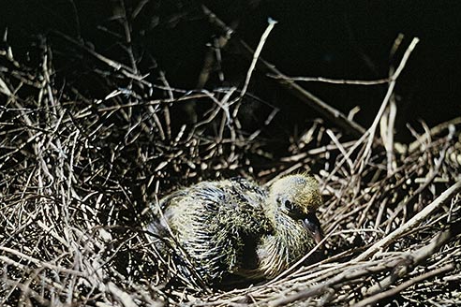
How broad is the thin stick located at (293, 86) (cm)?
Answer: 0.5
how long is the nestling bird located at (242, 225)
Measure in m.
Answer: 0.100
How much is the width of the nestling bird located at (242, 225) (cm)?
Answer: 5.7
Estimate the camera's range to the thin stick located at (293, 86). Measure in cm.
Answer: 63.4
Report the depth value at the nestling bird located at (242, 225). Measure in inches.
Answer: 22.2
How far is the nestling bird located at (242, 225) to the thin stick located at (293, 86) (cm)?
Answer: 11.9
